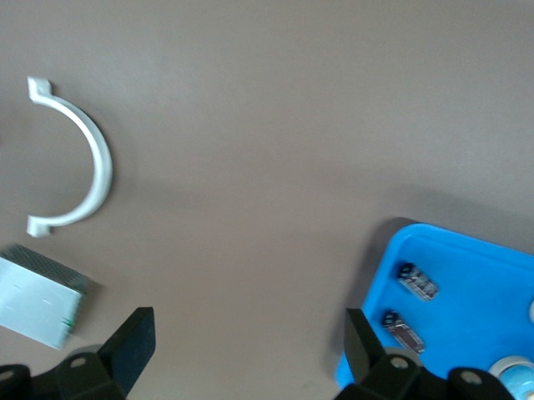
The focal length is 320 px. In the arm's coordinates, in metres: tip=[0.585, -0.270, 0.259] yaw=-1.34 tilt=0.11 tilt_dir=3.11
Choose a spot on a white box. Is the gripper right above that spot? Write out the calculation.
White box: at (37, 297)
Where the gripper would land: (267, 212)
Gap right in the picture ~ -0.304 m
Gap up in the picture ~ -0.105 m
Picture right, in the arm's axes = (cos(yaw), sin(yaw)) = (cos(-1.34), sin(-1.34)) = (0.229, -0.973)
Picture up, in the arm's axes = (-sin(yaw), cos(yaw)) = (0.973, 0.229)
Move = gap right * picture right + gap up * picture up = -0.304 * (0.229, -0.973) + (-0.105) * (0.973, 0.229) = (-0.172, 0.272) m
New position = tip + move = (0.585, -0.270) + (-0.172, 0.272) = (0.413, 0.002) m
Distance to move = sqrt((-0.172)**2 + 0.272**2) = 0.322 m
Lined up (within 0.02 m)? 0.322 >= 0.02, so no
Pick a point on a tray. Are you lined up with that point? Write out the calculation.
Tray: at (466, 267)
Where the gripper would land: (267, 212)
Gap right in the picture ~ 0.266 m
Gap up in the picture ~ -0.079 m
Picture right, in the arm's axes = (cos(yaw), sin(yaw)) = (cos(-1.34), sin(-1.34)) = (0.229, -0.973)
Picture up, in the arm's axes = (-sin(yaw), cos(yaw)) = (0.973, 0.229)
Move = gap right * picture right + gap up * picture up = 0.266 * (0.229, -0.973) + (-0.079) * (0.973, 0.229) = (-0.016, -0.277) m
New position = tip + move = (0.585, -0.270) + (-0.016, -0.277) = (0.569, -0.547) m
Distance to move = sqrt((-0.016)**2 + (-0.277)**2) = 0.277 m
Lined up (within 0.02 m)? 0.277 >= 0.02, so no
